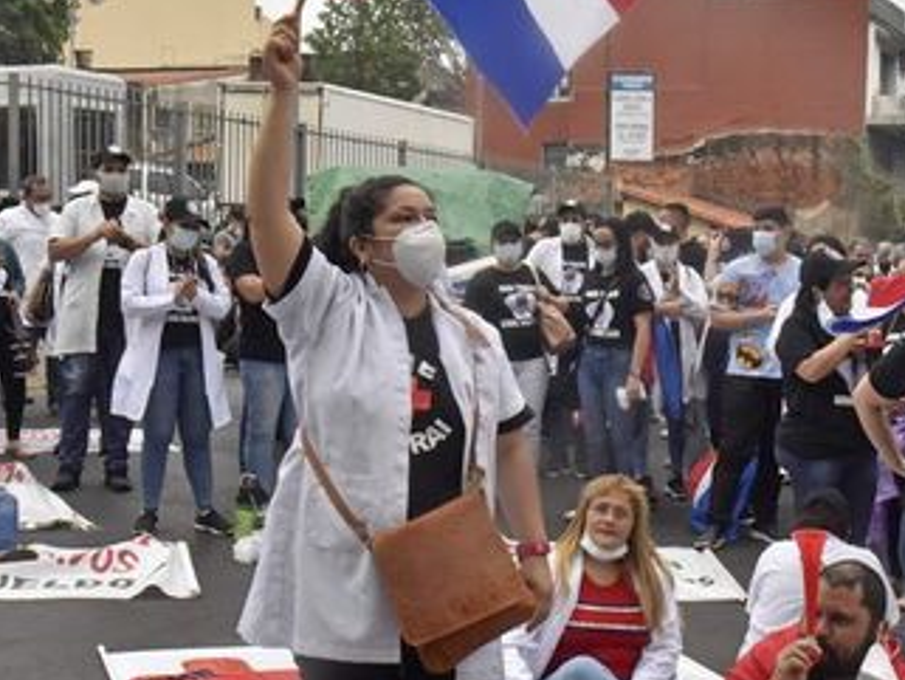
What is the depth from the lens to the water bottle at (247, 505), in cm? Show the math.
Edges: (249, 473), (246, 535)
Real size across the line of sight ≈ 32.8 cm
Size in the image = √((249 − 246)² + (535 − 473)²) = 62 px
Focal length ≈ 1560 px
Depth = focal length × real size / size in the image = 1560 × 32.8 / 62 = 825.3 cm
